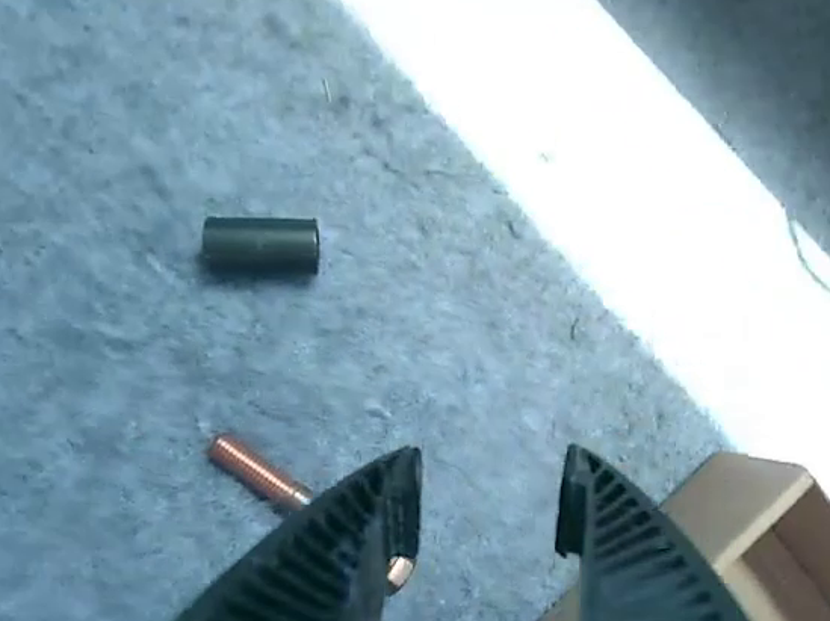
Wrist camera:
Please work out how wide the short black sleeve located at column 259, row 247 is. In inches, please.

Probably around 0.8 in.

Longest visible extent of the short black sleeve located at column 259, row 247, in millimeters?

Looks like 35 mm.

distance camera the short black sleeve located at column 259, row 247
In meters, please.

About 0.212 m.

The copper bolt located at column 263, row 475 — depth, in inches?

Around 8.5 in.

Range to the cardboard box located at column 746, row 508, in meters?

I'd say 0.211 m.

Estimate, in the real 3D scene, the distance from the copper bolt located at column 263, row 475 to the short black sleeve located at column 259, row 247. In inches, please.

Around 2.8 in.

